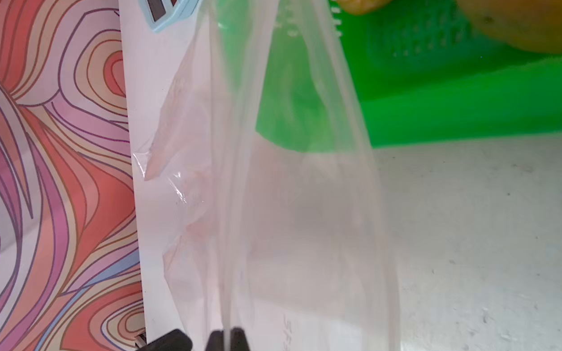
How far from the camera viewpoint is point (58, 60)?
517 mm

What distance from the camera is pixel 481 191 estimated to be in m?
0.182

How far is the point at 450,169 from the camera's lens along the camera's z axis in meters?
0.191

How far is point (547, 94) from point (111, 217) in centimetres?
65.8

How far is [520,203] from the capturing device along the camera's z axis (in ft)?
0.564

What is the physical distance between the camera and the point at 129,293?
0.604 metres

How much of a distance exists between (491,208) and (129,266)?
0.633m

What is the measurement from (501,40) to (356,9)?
75 mm

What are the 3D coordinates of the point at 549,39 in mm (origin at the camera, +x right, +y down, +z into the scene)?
(91, -45, 123)

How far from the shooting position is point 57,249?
0.510m

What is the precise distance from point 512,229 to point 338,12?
0.148 m

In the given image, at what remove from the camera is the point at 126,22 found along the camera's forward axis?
0.520m

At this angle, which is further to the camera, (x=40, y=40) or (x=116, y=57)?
(x=116, y=57)

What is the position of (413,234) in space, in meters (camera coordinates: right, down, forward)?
(0.080, 0.035, 0.207)

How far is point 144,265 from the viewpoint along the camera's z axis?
21.39 inches

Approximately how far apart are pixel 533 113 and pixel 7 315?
698 millimetres

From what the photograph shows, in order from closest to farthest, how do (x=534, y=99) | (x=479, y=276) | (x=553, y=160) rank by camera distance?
(x=534, y=99) → (x=553, y=160) → (x=479, y=276)

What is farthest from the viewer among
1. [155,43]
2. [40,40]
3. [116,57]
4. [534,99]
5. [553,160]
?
[116,57]

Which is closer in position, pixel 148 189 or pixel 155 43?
pixel 155 43

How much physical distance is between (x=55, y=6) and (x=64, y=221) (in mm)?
396

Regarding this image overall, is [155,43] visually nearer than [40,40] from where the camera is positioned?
Yes

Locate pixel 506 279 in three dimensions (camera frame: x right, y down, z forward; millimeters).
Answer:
(113, 50, 178)

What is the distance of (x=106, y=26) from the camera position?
1.918 feet
